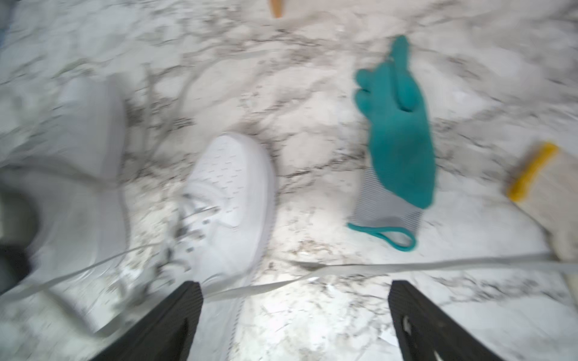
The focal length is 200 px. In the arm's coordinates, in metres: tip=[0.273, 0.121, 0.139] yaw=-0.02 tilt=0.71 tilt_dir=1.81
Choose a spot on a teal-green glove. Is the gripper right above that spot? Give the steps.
Teal-green glove: pixel (400, 134)
Where the gripper would land: (318, 255)
Offset right in the image ~ 0.086 m
Offset up in the image ~ 0.112 m
Image right, in the arm's axes = (cos(yaw), sin(yaw)) = (cos(-0.02), sin(-0.02)) = (1.000, -0.020)
Image up, in the arm's axes = (-sin(yaw), cos(yaw)) = (0.020, 1.000)
Move = offset right * image right + offset up * image up = 0.086 * (1.000, -0.020) + 0.112 * (0.020, 1.000) = (0.088, 0.110) m
New position = tip + move = (0.273, 0.121) + (0.088, 0.110) = (0.361, 0.231) m
Length of the move = sqrt(0.088**2 + 0.110**2) = 0.141 m
Lined up (within 0.02 m)? 0.141 >= 0.02, so no
